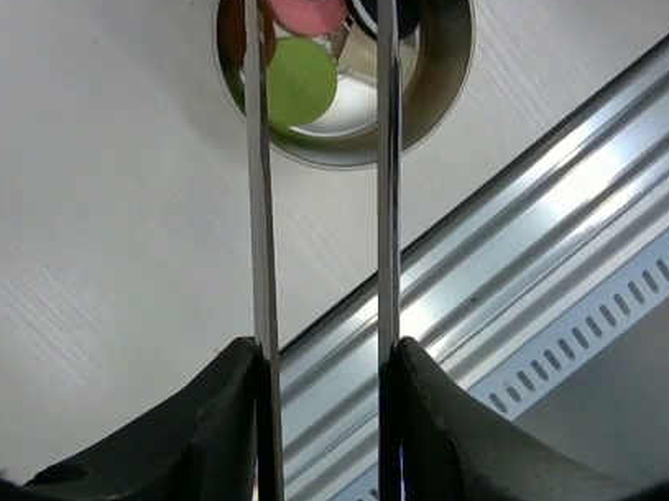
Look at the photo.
real distance the open steel lunch box at (444, 30) to point (377, 78) ... 3.8 cm.
camera-to-open steel lunch box at (444, 30) distance ... 30.9 cm.
camera range to point (490, 7) ... 34.9 cm.
point (480, 398) distance from lens ... 41.0 cm.
